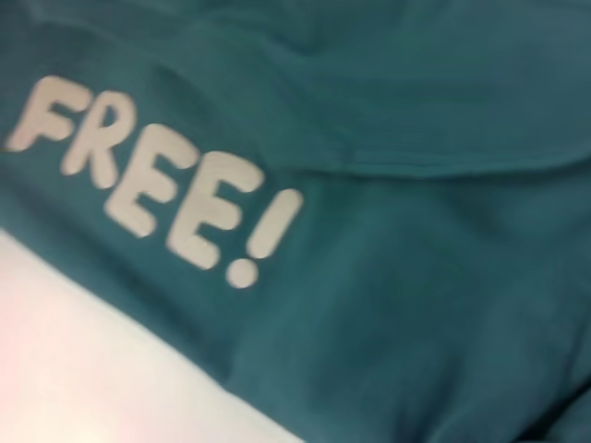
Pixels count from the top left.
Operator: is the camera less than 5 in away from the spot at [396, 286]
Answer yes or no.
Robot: no
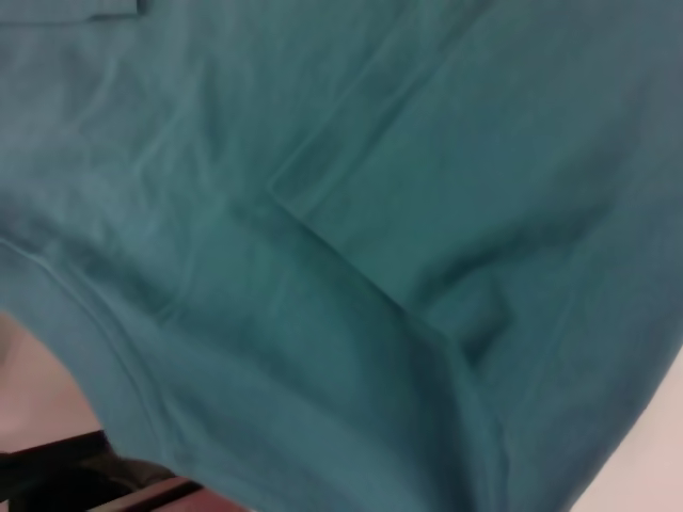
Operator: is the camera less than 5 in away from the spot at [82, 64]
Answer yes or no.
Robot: no
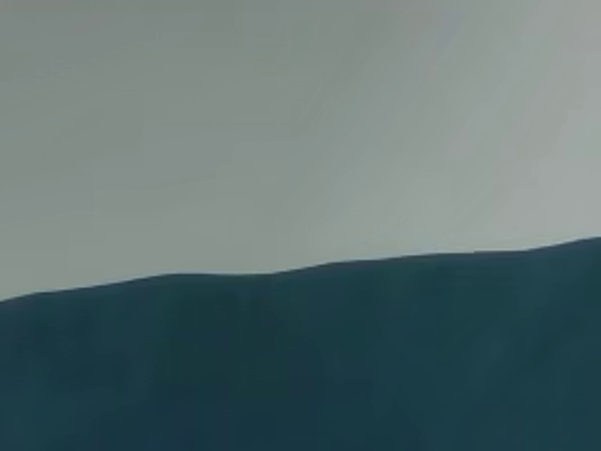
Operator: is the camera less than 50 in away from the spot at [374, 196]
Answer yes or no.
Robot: yes
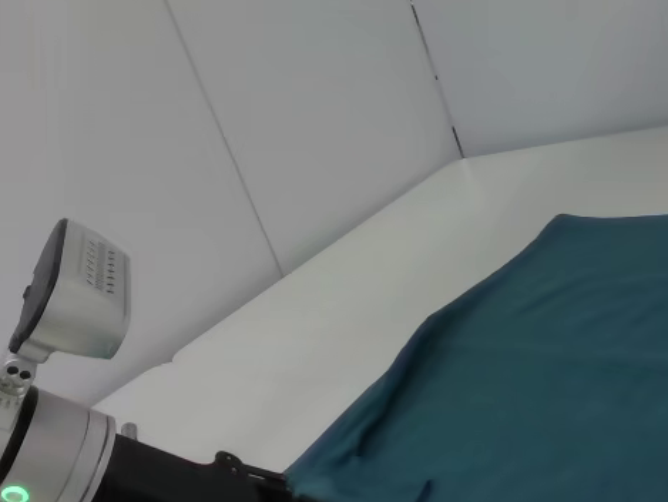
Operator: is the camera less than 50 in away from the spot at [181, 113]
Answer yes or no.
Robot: yes
